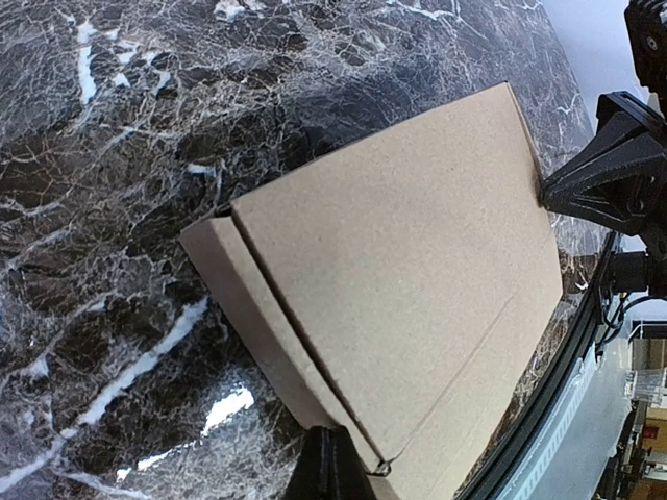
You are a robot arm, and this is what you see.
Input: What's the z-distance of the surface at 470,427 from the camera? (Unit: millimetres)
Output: 124 millimetres.
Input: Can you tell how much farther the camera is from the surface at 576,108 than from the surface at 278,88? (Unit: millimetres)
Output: 282 millimetres.
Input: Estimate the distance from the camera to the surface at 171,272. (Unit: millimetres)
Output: 120 millimetres.
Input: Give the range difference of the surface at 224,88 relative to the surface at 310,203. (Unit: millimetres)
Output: 44 millimetres.
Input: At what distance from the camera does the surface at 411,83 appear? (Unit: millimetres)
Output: 200 millimetres.
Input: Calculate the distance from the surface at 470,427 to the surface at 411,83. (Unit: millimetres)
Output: 190 millimetres.
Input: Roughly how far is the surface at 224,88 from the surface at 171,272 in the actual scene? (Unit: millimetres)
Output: 78 millimetres.
